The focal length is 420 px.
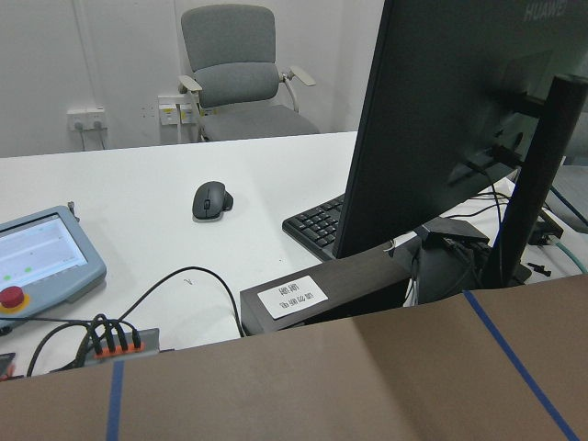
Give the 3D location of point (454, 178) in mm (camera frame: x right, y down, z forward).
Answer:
(213, -54, 568)

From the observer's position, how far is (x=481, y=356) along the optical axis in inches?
17.65

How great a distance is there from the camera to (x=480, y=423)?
0.39 metres

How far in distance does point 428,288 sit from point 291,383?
296 millimetres

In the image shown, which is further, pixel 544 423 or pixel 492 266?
pixel 492 266

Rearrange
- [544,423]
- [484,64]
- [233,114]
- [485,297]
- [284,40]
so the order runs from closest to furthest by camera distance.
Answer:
1. [544,423]
2. [484,64]
3. [485,297]
4. [233,114]
5. [284,40]

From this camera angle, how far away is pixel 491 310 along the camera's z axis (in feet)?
1.64

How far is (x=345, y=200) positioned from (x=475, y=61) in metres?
0.20

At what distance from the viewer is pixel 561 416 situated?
39.7 centimetres

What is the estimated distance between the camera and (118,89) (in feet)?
6.86

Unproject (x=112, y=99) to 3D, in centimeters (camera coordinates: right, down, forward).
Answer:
(-90.6, -59.3, 210.8)

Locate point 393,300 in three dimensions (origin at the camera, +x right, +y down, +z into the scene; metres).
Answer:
(0.141, 0.117, 0.607)

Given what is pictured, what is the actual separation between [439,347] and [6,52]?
218.9 centimetres

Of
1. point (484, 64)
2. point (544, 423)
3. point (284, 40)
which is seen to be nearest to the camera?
point (544, 423)

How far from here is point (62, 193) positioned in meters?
0.85

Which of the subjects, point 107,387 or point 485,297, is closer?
point 107,387

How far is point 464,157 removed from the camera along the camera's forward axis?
55.2 centimetres

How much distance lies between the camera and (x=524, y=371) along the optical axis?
436 millimetres

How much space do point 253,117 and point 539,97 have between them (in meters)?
1.52

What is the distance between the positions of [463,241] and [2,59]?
2102 millimetres

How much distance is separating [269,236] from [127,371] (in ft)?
1.27

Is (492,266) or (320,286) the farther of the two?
(492,266)

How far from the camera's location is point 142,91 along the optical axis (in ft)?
6.97
